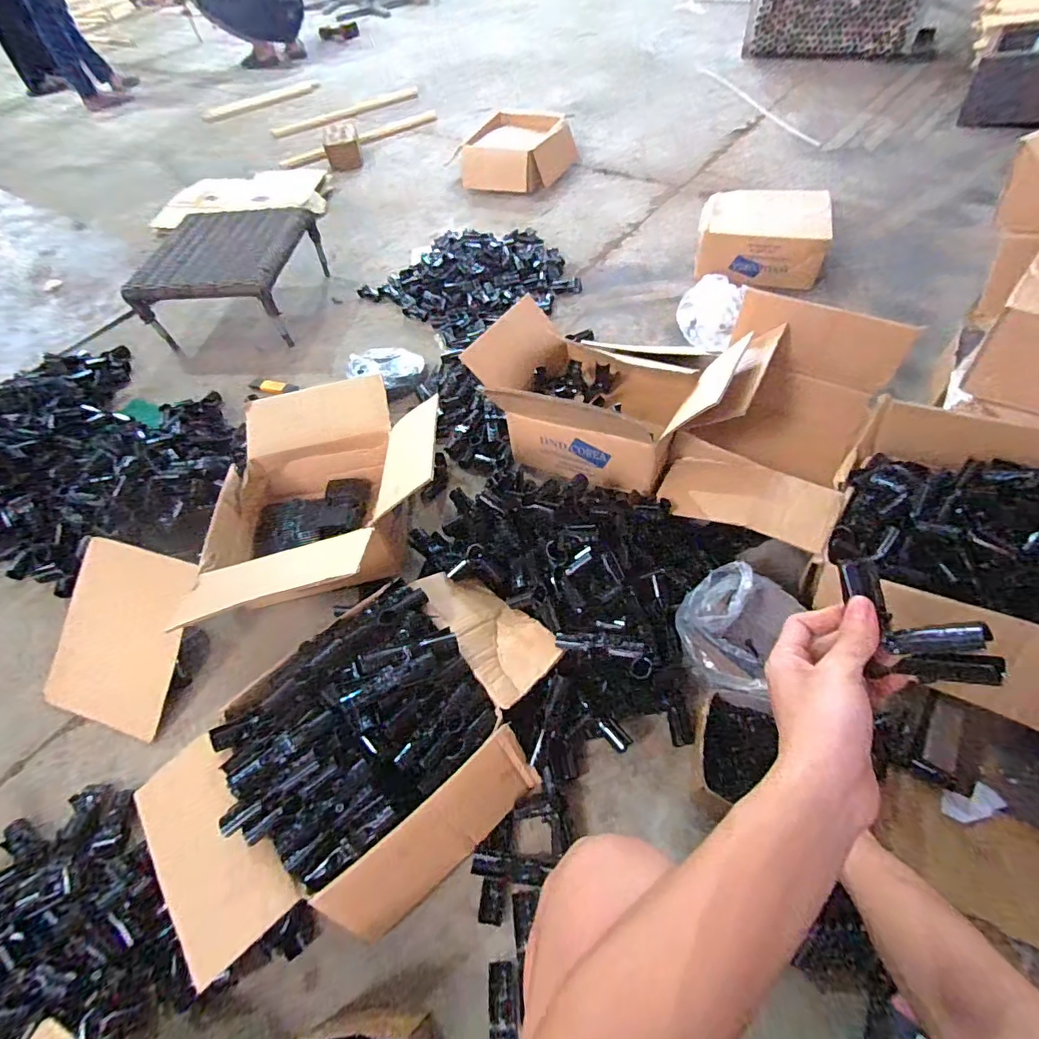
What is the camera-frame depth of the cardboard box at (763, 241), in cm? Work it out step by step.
Opposite edges: (697, 240), (832, 240)
Physical span parallel to the image plane ~ 39.2 cm
Span in the image = 832 - 697 = 135 px
Focal length ~ 510 px
Distance from the camera = focal length * physical span / span in the image = 510 * 39.2 / 135 = 148.1 cm
